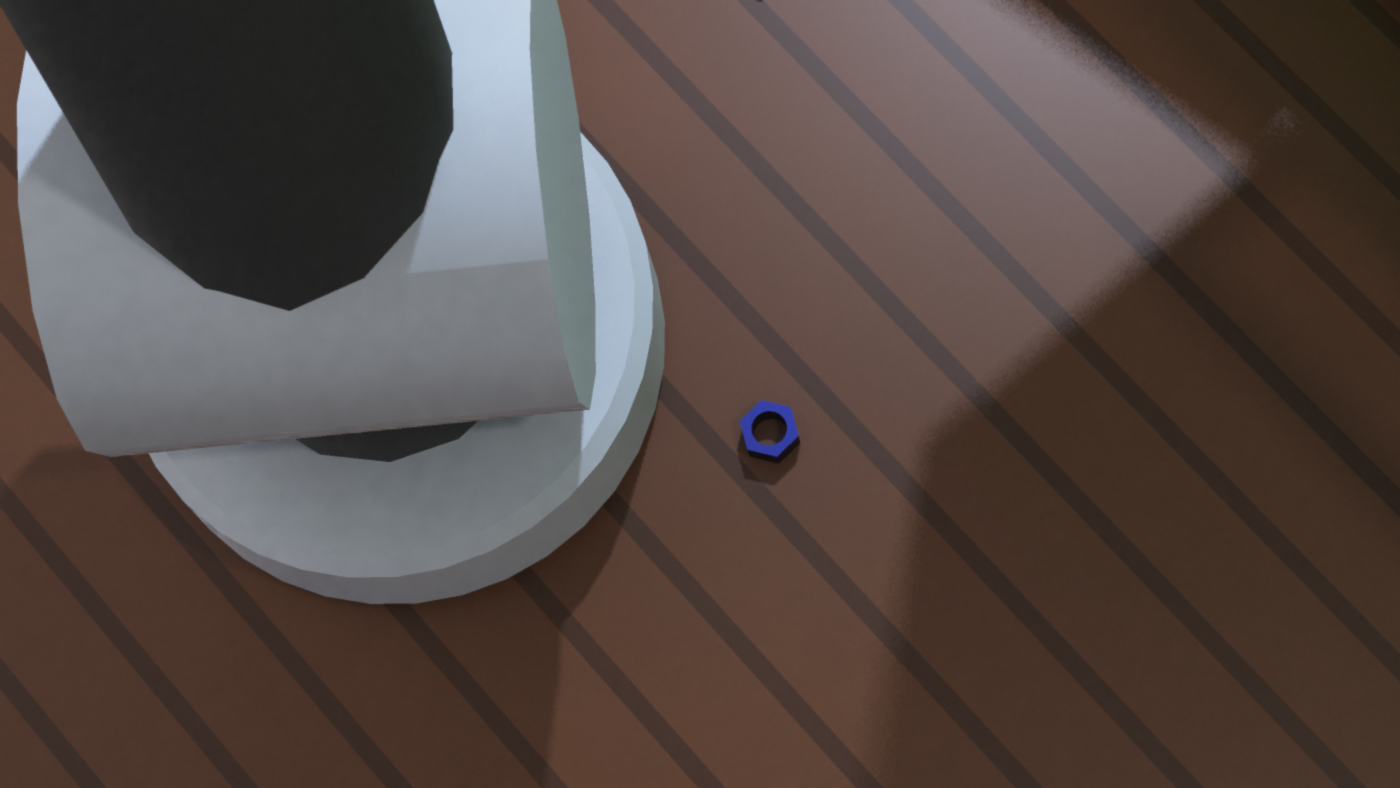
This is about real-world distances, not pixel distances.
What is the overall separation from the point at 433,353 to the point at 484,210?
34mm

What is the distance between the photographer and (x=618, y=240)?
793 millimetres

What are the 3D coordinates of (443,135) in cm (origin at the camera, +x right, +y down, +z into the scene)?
(-5.2, -5.2, 67.3)

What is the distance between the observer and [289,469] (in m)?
0.784

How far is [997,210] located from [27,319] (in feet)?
0.802

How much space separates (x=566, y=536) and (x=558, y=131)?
121 mm

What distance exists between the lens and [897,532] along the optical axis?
2.630 ft

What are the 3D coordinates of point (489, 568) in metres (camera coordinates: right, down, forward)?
(-0.050, 0.041, 0.790)

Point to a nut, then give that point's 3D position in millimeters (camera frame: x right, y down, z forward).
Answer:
(761, 415), at (15, 5, 808)

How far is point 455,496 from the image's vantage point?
0.778m

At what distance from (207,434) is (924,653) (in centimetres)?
18.5

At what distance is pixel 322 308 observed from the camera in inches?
26.95

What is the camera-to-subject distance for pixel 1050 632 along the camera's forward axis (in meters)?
0.791

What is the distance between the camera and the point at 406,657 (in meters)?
0.804

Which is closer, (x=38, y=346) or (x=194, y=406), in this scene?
(x=194, y=406)

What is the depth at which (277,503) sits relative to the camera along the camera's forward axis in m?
0.782
